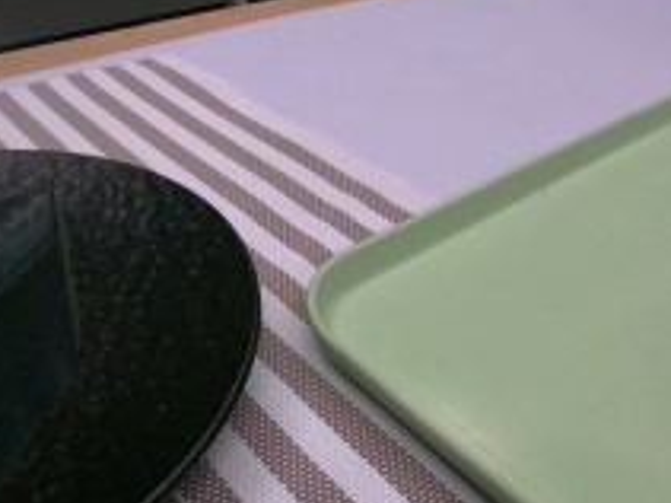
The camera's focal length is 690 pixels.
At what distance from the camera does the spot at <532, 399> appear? Somewhere near 209mm.
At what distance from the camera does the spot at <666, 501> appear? Somewhere near 181mm.
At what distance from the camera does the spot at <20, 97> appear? Somewhere near 386mm.
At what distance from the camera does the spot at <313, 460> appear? Somewhere near 193mm.
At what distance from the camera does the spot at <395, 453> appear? Somewhere near 196mm.
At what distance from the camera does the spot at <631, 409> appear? Somewhere near 206mm.
